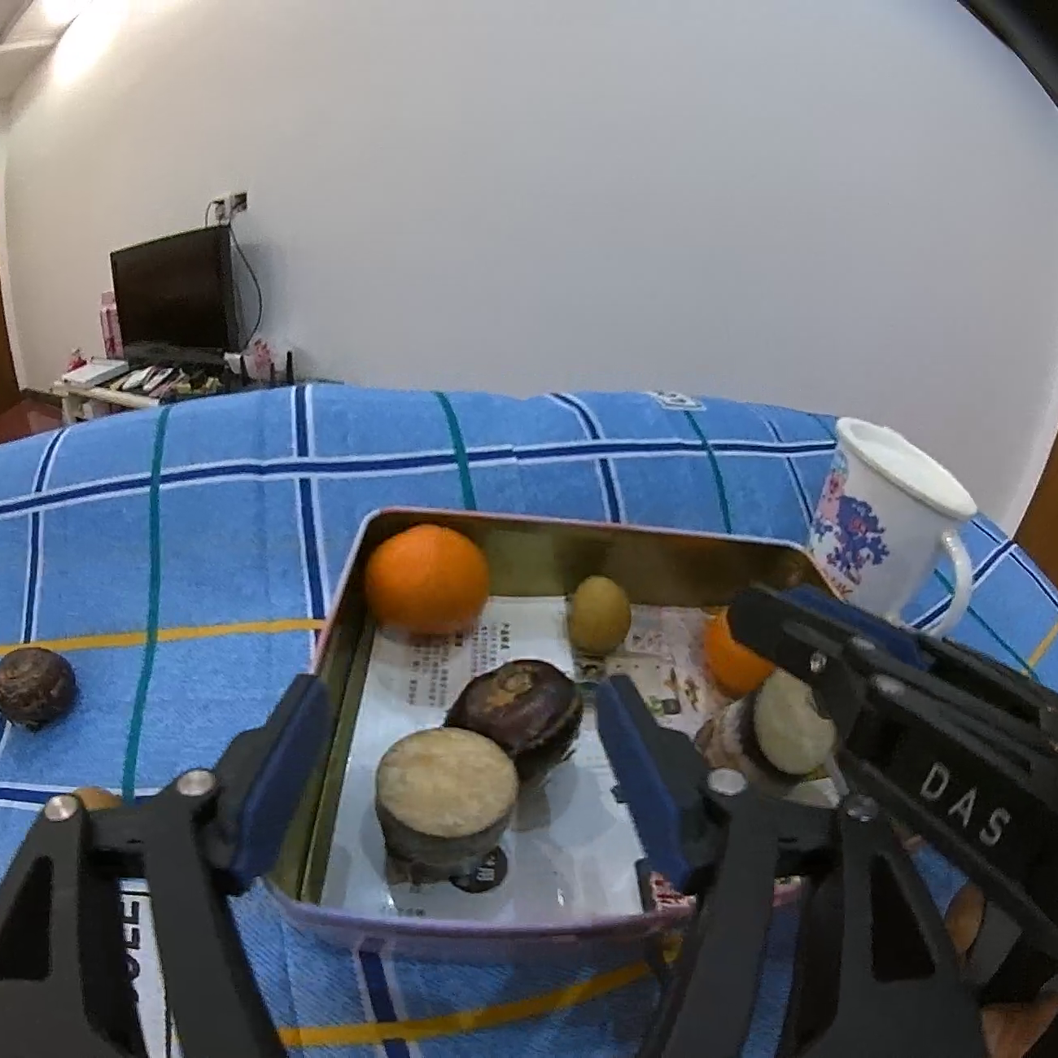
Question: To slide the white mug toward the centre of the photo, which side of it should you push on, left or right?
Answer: right

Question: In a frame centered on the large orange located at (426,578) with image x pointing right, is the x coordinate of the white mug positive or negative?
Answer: positive

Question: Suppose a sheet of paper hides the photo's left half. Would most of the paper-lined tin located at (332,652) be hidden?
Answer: yes

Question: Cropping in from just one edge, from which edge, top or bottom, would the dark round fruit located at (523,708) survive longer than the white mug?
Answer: top

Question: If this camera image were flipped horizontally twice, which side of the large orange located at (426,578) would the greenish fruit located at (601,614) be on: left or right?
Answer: right

